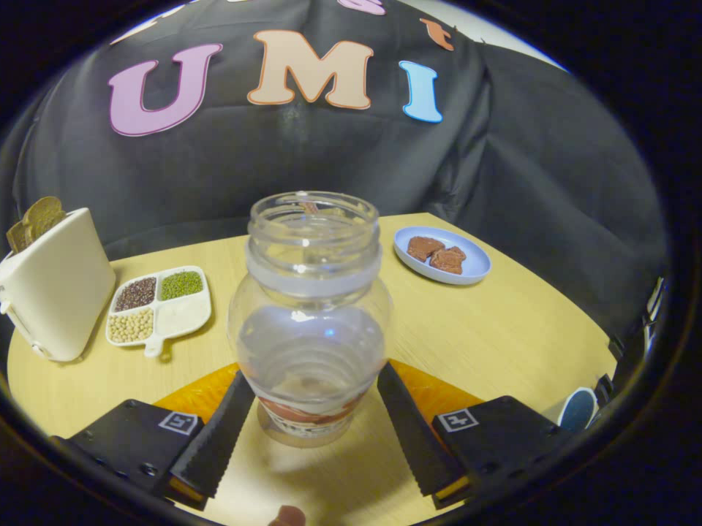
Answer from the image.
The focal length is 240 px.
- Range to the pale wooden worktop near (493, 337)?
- 27.1 cm
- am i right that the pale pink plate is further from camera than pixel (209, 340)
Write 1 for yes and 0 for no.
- I don't see any pale pink plate in this image.
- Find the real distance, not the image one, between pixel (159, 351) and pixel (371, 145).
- 70.9 cm
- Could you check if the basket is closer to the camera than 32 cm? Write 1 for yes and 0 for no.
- I don't see the basket anywhere in the frame.
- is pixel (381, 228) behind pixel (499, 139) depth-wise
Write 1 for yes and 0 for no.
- 0
